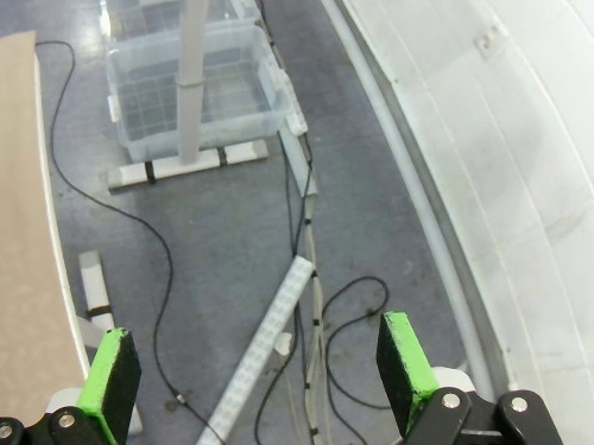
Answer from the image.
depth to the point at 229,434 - 1.077 metres
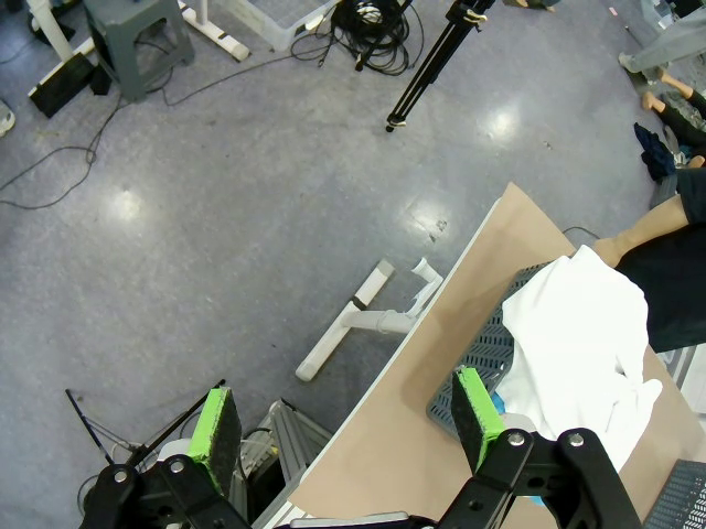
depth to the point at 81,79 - 1.179 metres
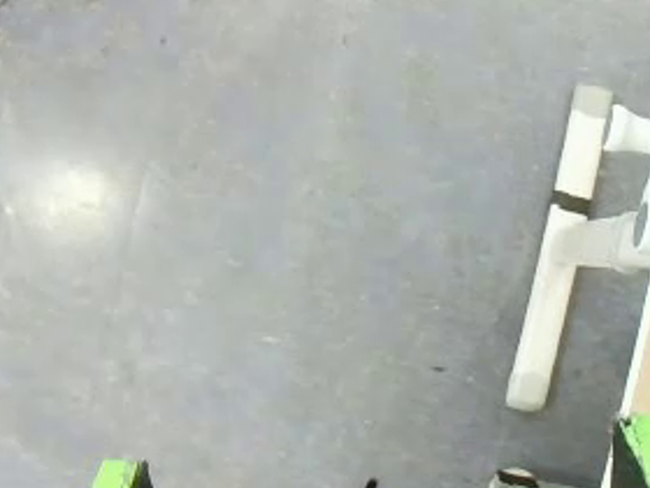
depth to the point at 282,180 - 1.328 metres
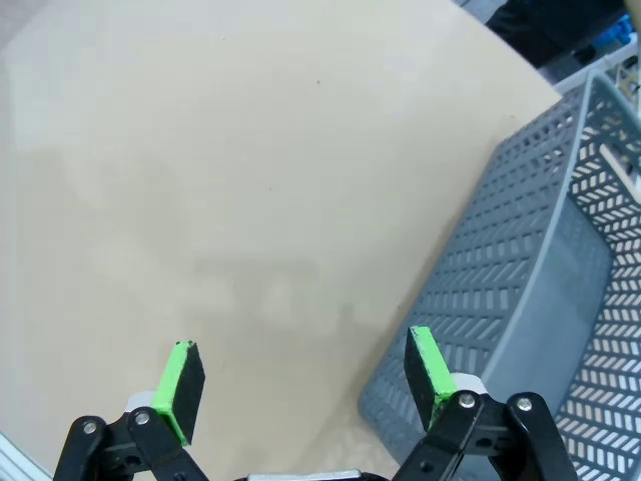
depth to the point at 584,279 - 0.310 metres
